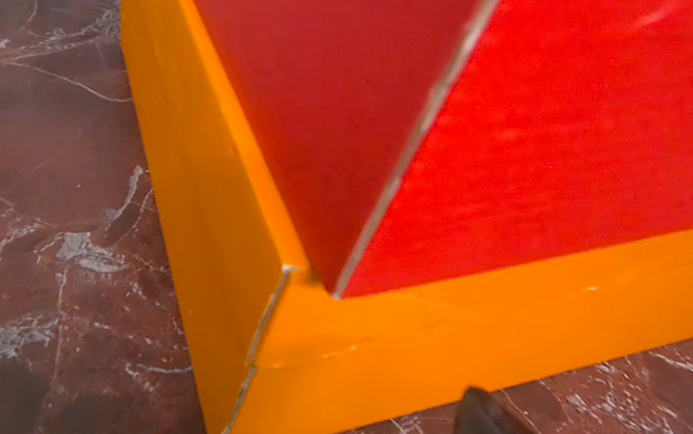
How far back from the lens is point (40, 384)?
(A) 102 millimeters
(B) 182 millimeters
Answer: B
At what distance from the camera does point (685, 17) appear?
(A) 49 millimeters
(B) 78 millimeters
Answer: B
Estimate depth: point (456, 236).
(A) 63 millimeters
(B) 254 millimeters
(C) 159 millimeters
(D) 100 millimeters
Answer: D
